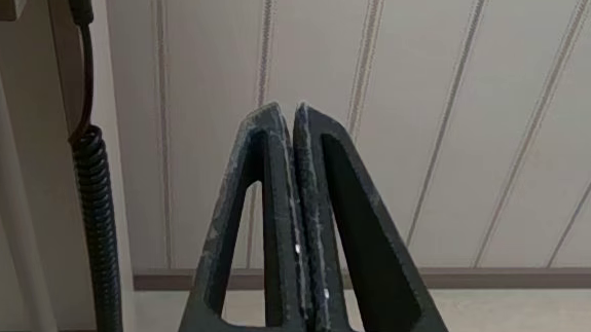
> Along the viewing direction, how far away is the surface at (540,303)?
1115 mm
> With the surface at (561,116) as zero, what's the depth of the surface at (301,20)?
-129 mm
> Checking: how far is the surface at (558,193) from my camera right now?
1060 mm
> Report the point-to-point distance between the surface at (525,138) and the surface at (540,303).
305 mm
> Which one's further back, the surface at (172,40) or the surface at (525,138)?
the surface at (525,138)
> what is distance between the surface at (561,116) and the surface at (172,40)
544 mm
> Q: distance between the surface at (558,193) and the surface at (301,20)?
513 mm
